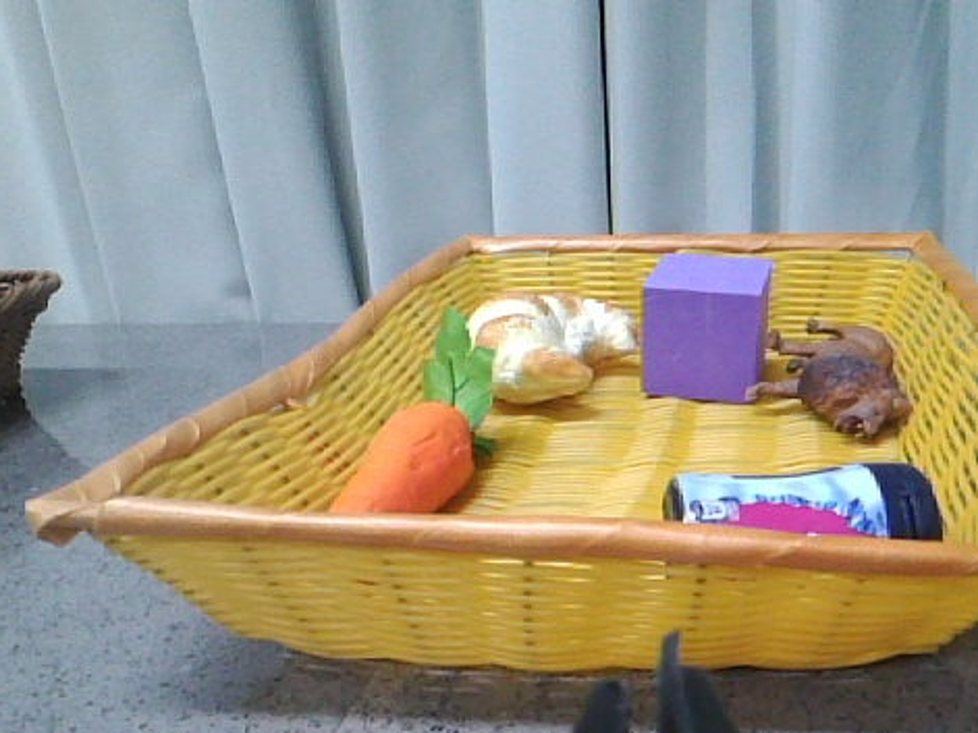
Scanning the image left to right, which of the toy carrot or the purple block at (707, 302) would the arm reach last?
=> the purple block
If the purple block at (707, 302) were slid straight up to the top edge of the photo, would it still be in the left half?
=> no
